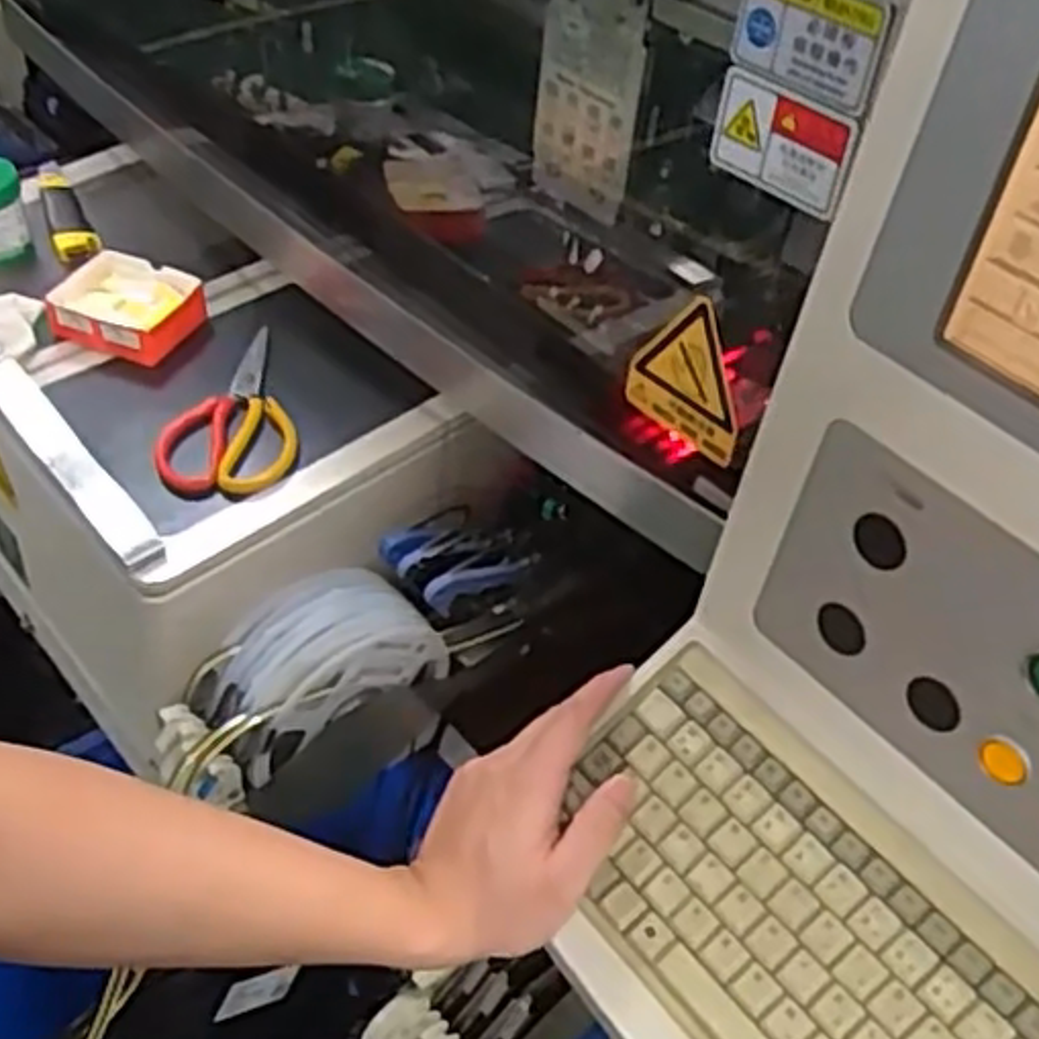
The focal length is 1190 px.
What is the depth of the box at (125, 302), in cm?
98.6
